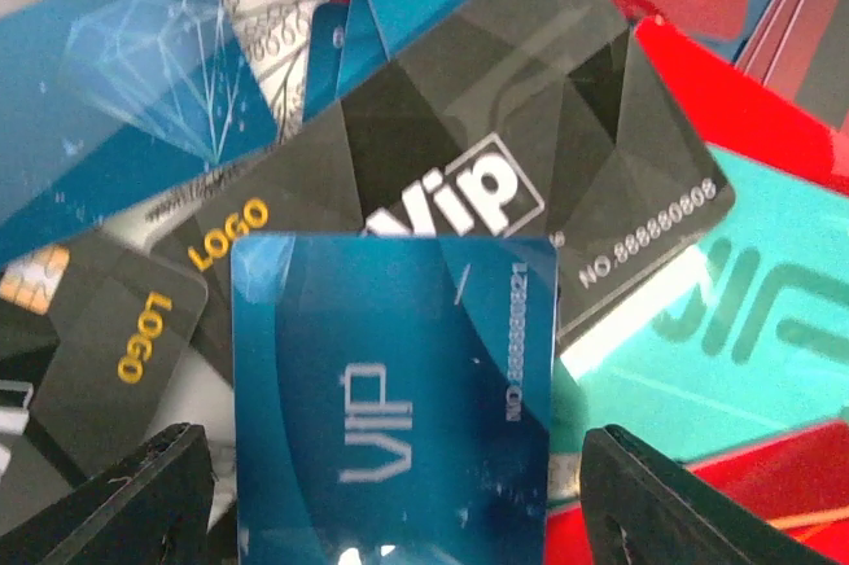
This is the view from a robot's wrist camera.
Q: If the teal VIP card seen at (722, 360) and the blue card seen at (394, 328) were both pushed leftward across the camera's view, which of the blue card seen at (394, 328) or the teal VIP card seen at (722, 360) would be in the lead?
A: the blue card
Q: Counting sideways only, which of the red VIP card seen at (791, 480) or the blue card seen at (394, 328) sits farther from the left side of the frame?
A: the red VIP card
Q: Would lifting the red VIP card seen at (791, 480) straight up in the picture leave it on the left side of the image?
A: no
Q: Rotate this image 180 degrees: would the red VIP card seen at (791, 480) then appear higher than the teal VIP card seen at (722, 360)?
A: yes
